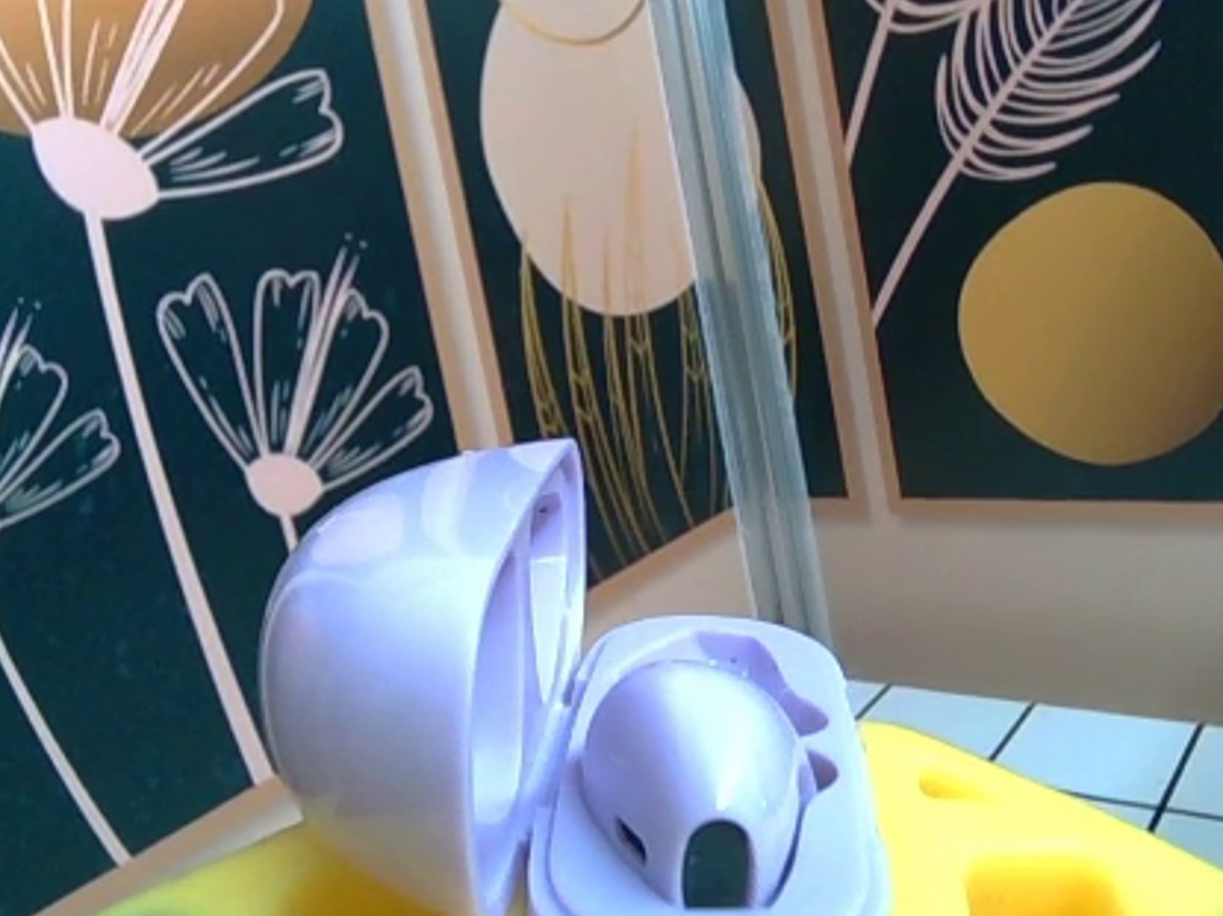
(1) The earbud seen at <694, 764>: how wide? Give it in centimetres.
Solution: 1.4 centimetres wide.
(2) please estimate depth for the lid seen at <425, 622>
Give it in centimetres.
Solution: 6.7 centimetres from the camera.
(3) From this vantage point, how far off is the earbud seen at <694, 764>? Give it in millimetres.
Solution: 67 millimetres.
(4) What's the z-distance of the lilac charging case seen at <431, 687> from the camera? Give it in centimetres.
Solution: Somewhere near 6.4 centimetres.
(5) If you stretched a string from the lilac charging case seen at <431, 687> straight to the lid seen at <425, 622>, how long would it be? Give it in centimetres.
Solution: Estimated: 0.4 centimetres.
